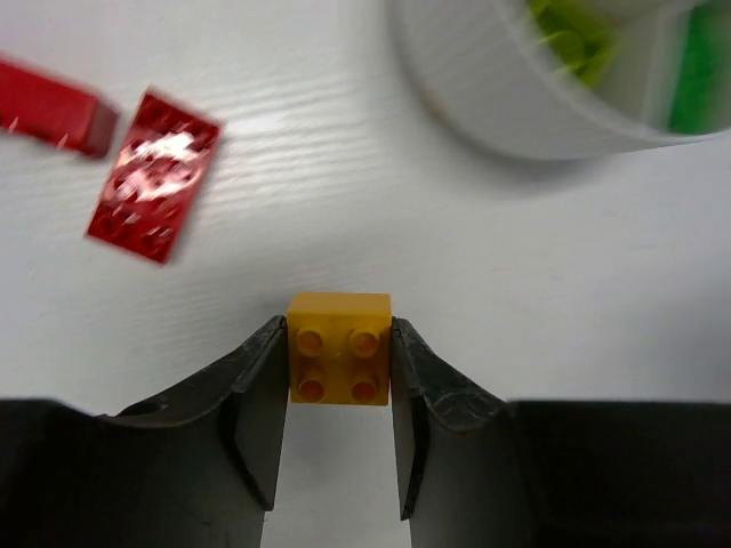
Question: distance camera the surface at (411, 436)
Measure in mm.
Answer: 85

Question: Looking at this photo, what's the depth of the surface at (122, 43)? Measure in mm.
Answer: 187

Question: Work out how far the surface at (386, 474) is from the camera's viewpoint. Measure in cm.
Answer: 24.5

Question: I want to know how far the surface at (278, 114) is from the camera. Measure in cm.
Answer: 20.7

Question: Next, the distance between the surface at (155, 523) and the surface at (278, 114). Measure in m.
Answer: 0.185

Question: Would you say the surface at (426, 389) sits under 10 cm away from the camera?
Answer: Yes.

